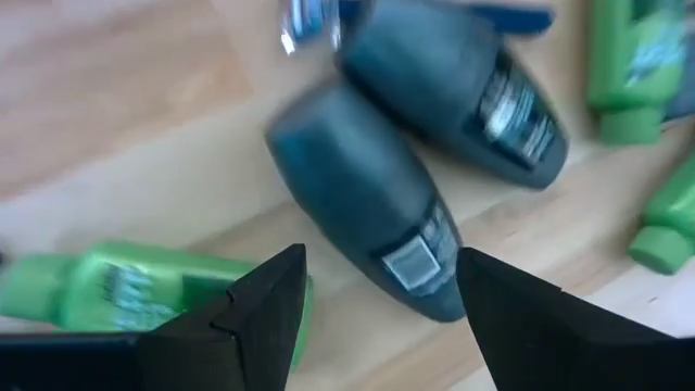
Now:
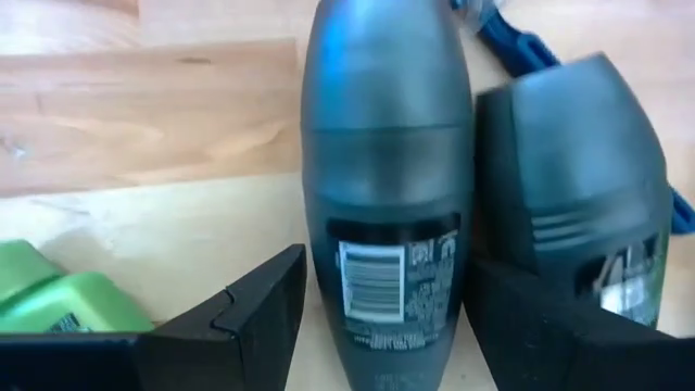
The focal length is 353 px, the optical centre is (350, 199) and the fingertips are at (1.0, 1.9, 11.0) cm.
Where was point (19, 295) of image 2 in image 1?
[61, 283]
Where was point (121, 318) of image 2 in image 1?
[157, 255]
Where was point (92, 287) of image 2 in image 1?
[114, 246]
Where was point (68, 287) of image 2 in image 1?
[95, 254]
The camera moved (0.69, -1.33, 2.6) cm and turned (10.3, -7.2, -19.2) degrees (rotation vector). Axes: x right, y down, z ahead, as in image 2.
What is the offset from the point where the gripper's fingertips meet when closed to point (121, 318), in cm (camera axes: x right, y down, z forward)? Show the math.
In image 1: (157, 255)
Lens distortion: small
Without the rotation = (157, 255) rotated by (-10.3, 7.2, 19.2) degrees = (189, 257)
Disparity in x = 189 - 121 = 68 px
Pixels from centre = 189 - 350 = -161 px
Depth = (focal length · move right - pixels from centre · move ahead) / disparity = (353 · 0.69 - (-161) · 2.6) / 68 = (243.57 - (-418.6)) / 68 = 662.17 / 68 = 9.7 cm
Right of the camera = (x - centre x) · depth / focal length = (121 - 350) · 9.7 / 353 = -6.3 cm
Down from the camera = (y - centre y) · depth / focal length = (318 - 199) · 9.7 / 353 = 3.3 cm
From the fingertips = (right, down, depth) - fingertips = (-6.3, 3.3, 9.7) - (1.0, 1.9, 11.0) = (-7.3, 1.4, -1.3) cm
Would closing now pinch that exact spot? no
